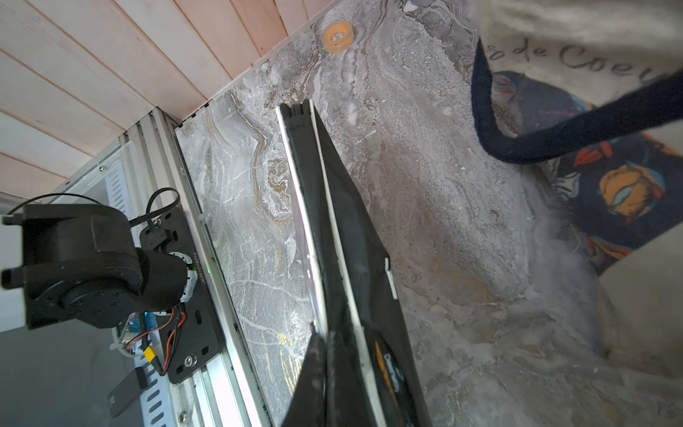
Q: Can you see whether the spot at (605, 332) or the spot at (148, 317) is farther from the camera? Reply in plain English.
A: The more distant is the spot at (148, 317).
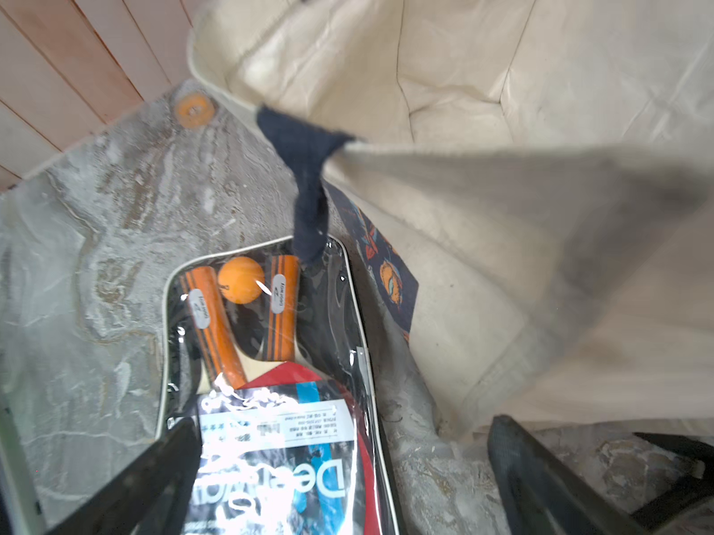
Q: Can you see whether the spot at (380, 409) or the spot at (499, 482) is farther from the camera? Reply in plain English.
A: The more distant is the spot at (380, 409).
